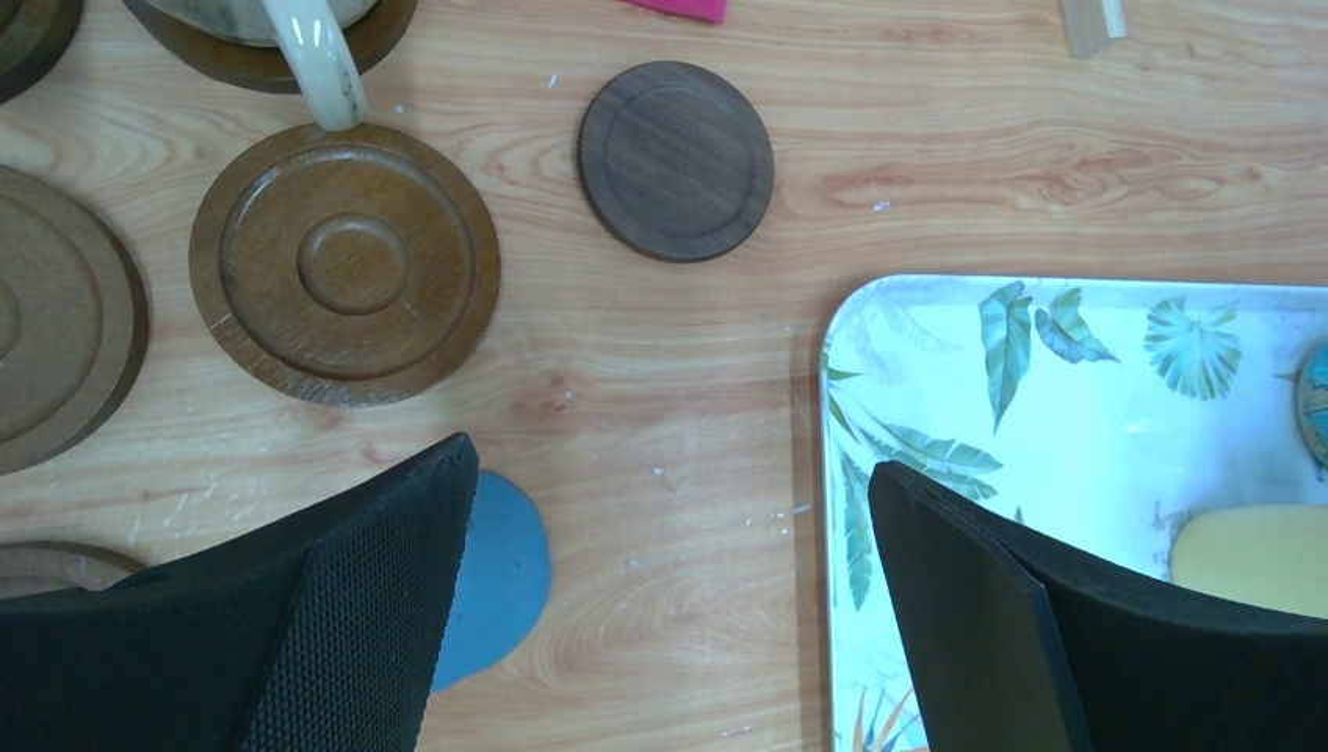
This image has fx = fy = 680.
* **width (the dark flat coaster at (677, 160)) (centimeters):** 9.0
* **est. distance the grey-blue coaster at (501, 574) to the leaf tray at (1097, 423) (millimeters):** 306
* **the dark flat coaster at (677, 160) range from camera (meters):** 0.297
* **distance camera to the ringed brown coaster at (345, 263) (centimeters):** 25.9
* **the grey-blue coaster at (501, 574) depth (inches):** 10.7
